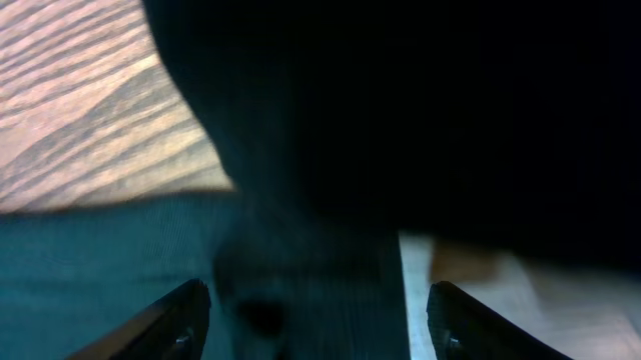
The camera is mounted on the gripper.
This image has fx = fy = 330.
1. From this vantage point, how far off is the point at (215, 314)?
12.3 cm
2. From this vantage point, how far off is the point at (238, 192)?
10.8 cm
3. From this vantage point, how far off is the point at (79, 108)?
11.6 cm
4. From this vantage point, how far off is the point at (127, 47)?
10.5 cm
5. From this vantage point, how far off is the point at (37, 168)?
12.9 cm
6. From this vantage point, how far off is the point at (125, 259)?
12.8 cm
